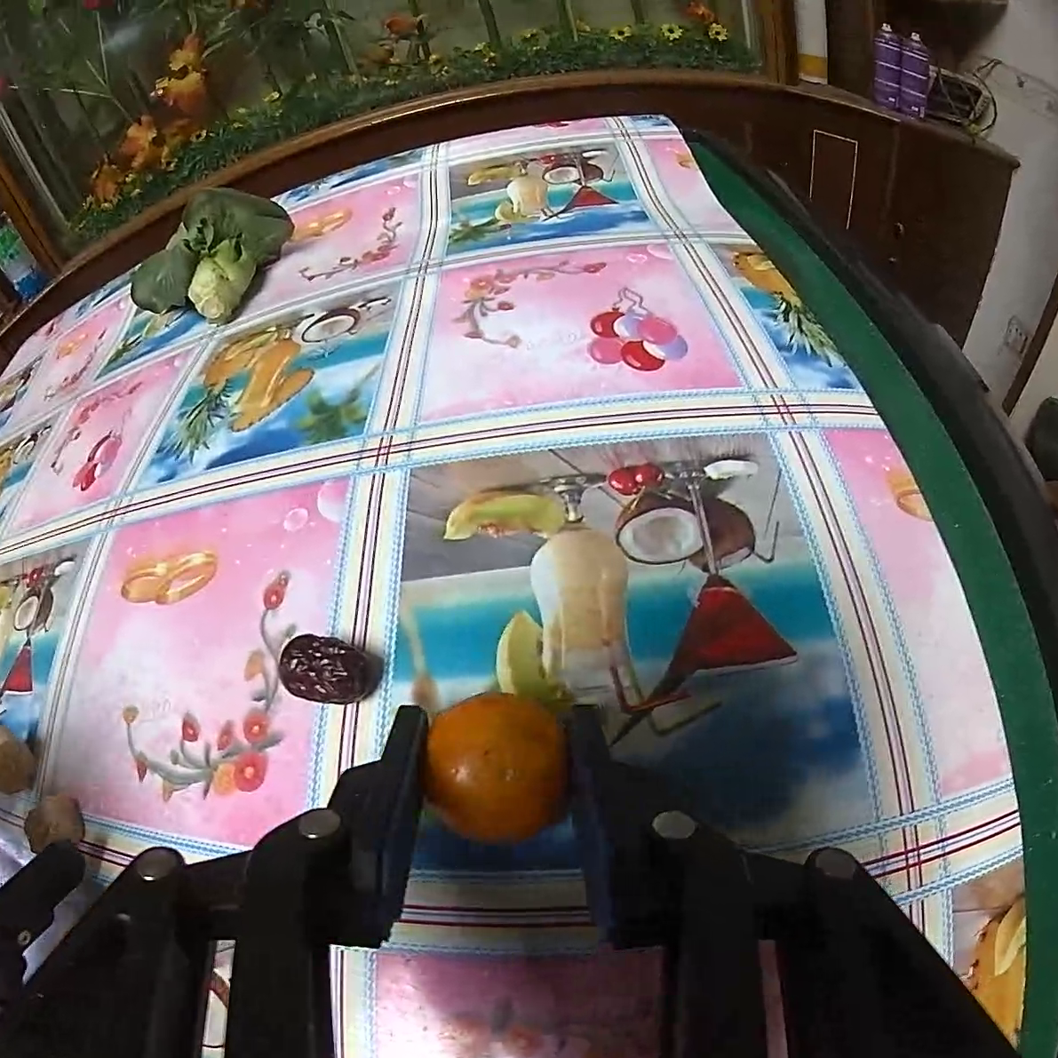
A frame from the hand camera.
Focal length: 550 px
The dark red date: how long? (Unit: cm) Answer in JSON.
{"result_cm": 3.0}
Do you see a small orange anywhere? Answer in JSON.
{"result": true}
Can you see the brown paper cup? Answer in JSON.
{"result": false}
